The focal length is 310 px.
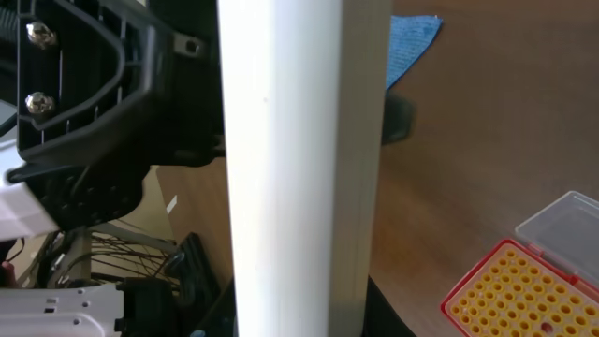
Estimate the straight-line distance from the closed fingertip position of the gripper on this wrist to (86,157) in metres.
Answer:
0.086

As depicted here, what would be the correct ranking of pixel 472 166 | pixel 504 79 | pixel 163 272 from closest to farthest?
pixel 472 166
pixel 504 79
pixel 163 272

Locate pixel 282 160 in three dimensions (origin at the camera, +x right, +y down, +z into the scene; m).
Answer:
(-0.002, -0.002, 0.048)

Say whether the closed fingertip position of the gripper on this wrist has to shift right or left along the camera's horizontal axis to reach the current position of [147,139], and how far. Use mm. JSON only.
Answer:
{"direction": "left", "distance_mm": 68}

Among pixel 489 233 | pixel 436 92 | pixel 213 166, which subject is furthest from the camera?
pixel 213 166

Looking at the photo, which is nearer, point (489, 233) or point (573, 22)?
point (489, 233)

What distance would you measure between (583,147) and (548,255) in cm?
13.9

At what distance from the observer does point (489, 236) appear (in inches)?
12.20

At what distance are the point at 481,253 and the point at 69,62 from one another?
0.356 m

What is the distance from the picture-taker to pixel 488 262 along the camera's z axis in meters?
0.251

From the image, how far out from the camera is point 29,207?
199 mm

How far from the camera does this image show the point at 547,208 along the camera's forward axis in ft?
0.873

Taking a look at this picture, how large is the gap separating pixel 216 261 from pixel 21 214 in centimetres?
37.2

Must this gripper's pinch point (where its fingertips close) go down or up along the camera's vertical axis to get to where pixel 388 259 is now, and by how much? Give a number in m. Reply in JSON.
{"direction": "down", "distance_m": 0.075}

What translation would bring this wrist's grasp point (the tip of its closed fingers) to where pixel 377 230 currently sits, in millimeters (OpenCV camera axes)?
(101, 45, 287)

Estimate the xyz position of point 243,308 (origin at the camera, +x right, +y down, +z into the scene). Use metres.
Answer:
(-0.010, 0.026, 0.058)

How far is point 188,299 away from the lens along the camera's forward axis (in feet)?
1.643

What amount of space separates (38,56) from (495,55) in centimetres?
46.6

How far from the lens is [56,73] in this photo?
11.1 cm

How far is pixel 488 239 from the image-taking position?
0.310 metres

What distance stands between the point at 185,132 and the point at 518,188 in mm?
331

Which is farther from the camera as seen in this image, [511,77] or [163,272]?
[163,272]

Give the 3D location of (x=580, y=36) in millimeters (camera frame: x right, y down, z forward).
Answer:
(319, -151, 344)

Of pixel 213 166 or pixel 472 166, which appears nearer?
pixel 472 166

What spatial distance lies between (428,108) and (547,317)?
281 millimetres

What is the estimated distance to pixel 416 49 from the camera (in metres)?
0.478

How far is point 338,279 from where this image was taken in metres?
0.055
